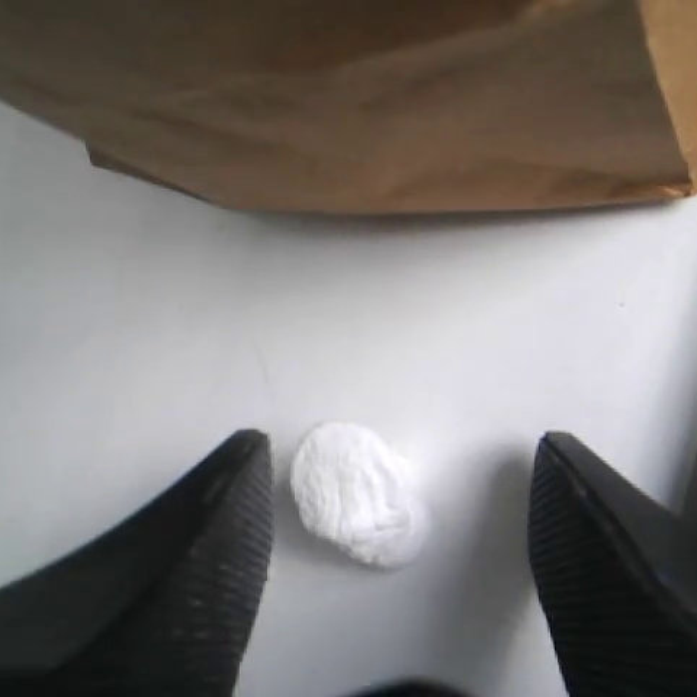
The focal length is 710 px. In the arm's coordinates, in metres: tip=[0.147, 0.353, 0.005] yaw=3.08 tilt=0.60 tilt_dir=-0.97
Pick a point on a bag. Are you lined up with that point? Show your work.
Bag: pixel (285, 105)
Spot straight below the gripper: (405, 519)
Error right in the picture ~ 0.000 m
Error up in the picture ~ 0.055 m
Picture right, in the arm's axes = (cos(yaw), sin(yaw)) = (cos(3.08), sin(3.08)) = (-0.998, 0.062)
Picture up, in the arm's axes = (-sin(yaw), cos(yaw)) = (-0.062, -0.998)
Move = error right * picture right + error up * picture up = 0.000 * (-0.998, 0.062) + 0.055 * (-0.062, -0.998) = (-0.003, -0.055) m
Target = tip + move = (0.147, 0.353) + (-0.003, -0.055) = (0.144, 0.298) m
Distance to move = sqrt((-0.003)**2 + (-0.055)**2) = 0.055 m
Lined up (within 0.02 m)? 0.055 >= 0.02, so no
